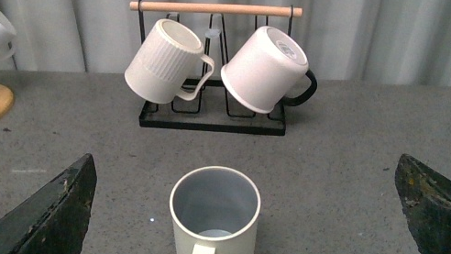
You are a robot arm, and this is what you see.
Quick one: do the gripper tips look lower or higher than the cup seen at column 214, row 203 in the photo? The gripper tips are higher in the photo.
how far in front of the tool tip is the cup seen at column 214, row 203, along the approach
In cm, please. 19.4 cm along the approach axis.
